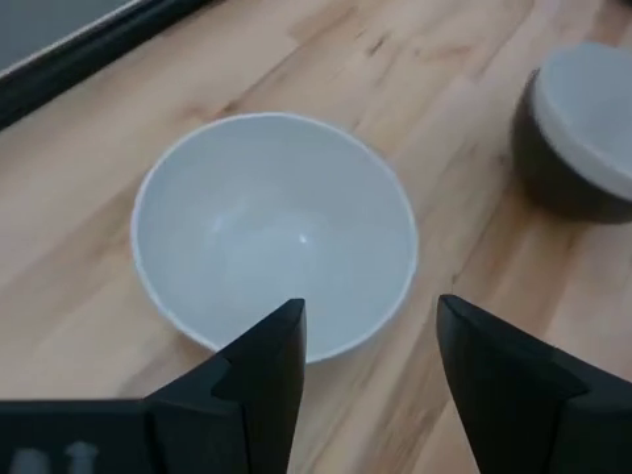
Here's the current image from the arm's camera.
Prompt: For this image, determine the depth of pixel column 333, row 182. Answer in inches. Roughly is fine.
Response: Maybe 11 in.

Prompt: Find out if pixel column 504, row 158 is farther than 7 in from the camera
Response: Yes.

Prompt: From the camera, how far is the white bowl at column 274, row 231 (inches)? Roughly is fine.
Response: It's 12 in away.

